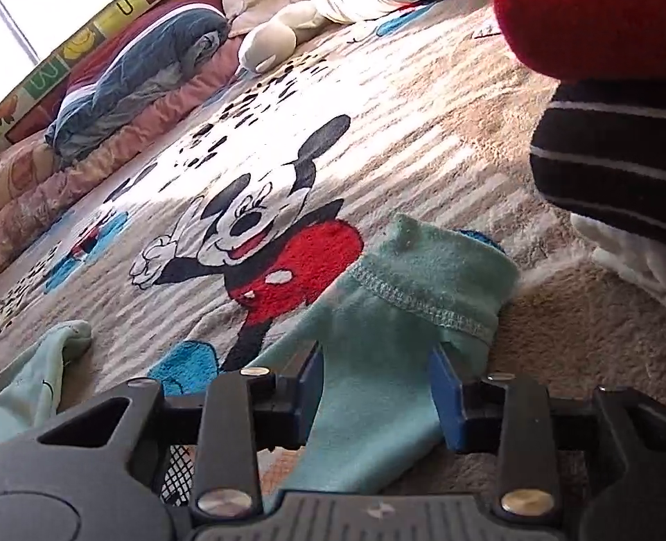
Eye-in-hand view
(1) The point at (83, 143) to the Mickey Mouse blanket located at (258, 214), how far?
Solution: 41.3 inches
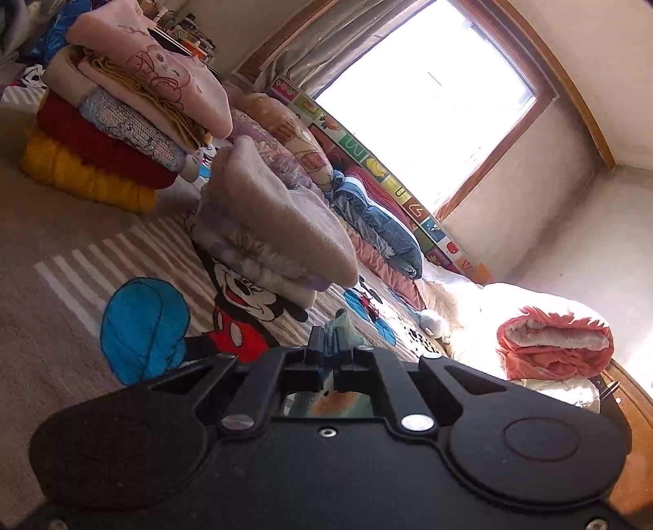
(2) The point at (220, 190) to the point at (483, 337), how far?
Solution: 45.1 inches
